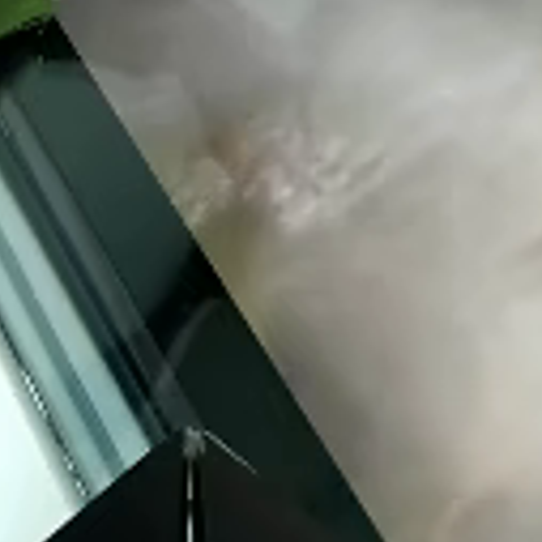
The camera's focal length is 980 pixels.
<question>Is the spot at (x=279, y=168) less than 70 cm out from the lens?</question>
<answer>yes</answer>
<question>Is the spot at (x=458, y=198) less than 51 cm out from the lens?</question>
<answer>yes</answer>
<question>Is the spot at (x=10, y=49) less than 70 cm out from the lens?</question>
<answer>yes</answer>
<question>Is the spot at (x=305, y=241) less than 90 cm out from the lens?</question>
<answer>yes</answer>
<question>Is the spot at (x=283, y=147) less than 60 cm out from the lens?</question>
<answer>yes</answer>
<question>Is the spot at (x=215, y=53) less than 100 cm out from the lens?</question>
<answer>yes</answer>
